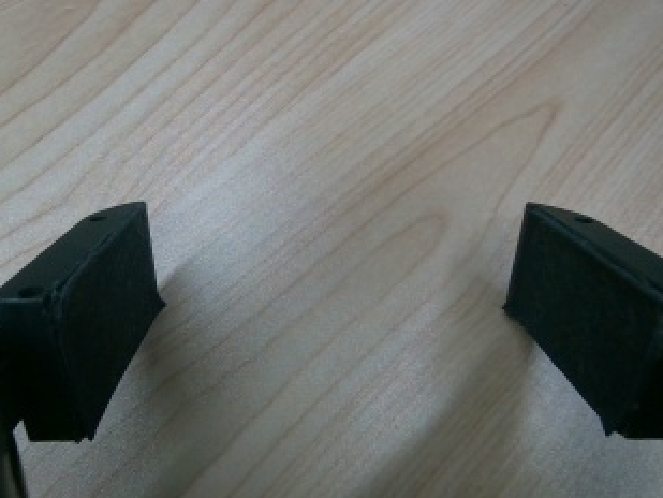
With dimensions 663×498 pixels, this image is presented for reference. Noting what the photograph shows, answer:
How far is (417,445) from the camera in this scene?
0.095m

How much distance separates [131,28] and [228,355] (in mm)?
98

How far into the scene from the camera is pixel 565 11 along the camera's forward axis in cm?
14.6

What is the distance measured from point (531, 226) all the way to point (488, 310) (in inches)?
0.94

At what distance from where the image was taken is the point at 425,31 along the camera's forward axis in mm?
139

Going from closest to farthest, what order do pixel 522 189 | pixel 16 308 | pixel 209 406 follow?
pixel 16 308
pixel 209 406
pixel 522 189

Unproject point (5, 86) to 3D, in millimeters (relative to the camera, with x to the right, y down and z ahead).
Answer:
(-88, -44, 120)

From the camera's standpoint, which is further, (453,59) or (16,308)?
(453,59)

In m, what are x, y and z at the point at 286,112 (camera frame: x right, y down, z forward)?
(-0.012, -0.036, 0.124)

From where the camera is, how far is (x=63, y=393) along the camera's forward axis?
6.3cm

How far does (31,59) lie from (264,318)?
0.325 feet

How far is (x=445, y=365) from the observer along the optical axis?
0.336 ft

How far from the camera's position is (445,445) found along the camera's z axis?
9.6cm

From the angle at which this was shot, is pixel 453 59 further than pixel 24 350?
Yes

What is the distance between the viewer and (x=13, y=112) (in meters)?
0.117

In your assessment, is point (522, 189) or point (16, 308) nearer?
point (16, 308)

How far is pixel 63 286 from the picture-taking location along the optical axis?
2.43 inches

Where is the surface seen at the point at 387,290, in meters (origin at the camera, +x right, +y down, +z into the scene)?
(0.013, 0.010, 0.108)

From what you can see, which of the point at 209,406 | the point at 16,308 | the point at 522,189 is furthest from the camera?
the point at 522,189

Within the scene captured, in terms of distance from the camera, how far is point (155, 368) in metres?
0.097

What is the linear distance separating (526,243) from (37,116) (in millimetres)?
123

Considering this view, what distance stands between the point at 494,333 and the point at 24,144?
124 millimetres

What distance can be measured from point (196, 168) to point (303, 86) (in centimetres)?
3.8
